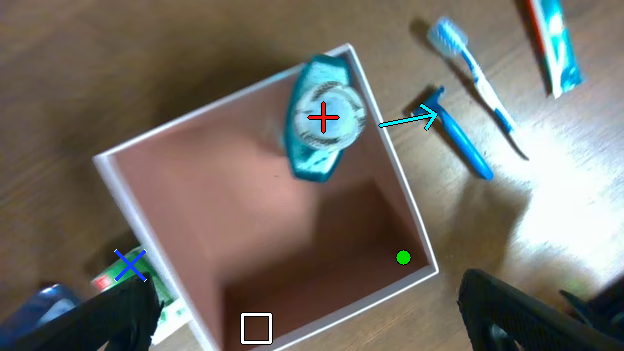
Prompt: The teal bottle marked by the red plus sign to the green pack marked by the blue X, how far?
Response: 25.5 cm

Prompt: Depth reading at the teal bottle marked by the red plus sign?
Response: 14.1 cm

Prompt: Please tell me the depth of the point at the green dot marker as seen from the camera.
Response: 29.7 cm

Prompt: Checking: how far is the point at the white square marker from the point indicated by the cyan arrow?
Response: 27.2 cm

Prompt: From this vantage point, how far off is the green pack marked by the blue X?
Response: 29.2 cm

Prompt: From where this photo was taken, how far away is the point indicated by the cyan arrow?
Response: 33.0 cm

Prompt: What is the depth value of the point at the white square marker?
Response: 28.1 cm

